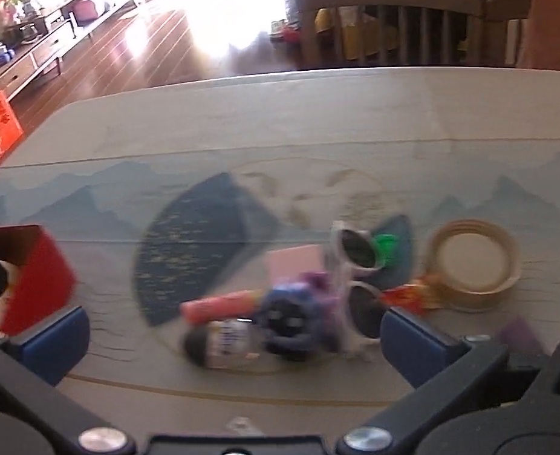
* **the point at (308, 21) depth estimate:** 0.990 metres
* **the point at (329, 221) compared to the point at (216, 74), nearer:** the point at (329, 221)
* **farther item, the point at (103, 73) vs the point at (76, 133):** the point at (103, 73)
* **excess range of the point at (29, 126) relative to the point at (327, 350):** 2.060 metres
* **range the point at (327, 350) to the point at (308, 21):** 0.903 metres
